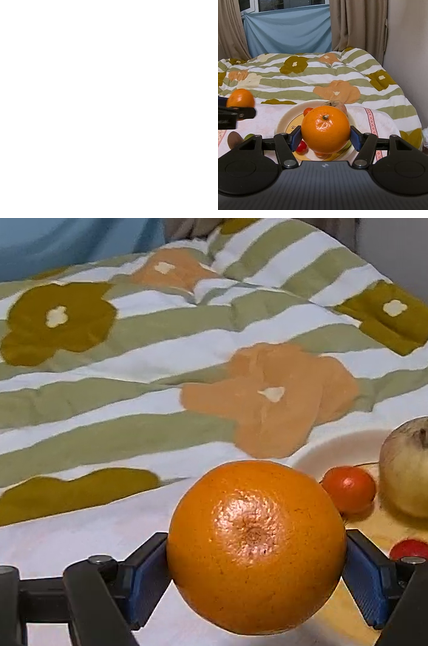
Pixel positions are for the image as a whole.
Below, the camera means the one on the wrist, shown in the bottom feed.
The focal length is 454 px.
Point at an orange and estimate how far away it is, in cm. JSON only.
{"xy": [257, 546], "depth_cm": 12.5}
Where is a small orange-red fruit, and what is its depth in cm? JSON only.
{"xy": [348, 489], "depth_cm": 30.7}
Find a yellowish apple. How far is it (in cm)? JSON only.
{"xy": [427, 467], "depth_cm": 28.2}
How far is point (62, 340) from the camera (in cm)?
78.0
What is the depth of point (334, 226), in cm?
134.5
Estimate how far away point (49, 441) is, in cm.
63.3
